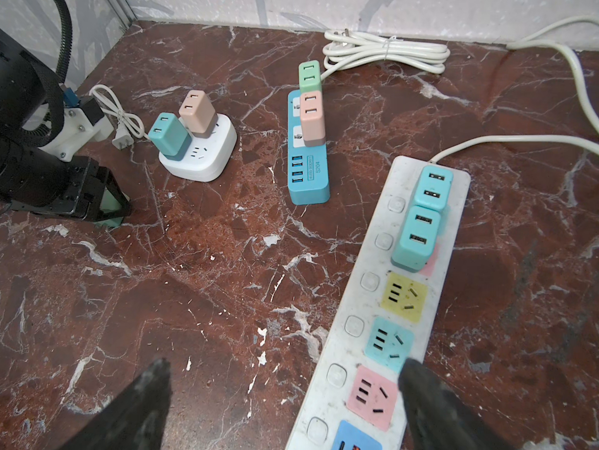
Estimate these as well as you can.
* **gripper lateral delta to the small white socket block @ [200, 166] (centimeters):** left 11
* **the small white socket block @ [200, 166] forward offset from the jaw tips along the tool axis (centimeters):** 29
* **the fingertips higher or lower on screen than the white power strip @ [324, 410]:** higher
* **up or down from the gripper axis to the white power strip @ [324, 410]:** down
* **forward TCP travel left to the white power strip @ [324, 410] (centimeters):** 7
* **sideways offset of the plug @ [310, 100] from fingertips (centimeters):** right 4
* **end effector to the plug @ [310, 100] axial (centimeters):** 27
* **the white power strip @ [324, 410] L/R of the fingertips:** right
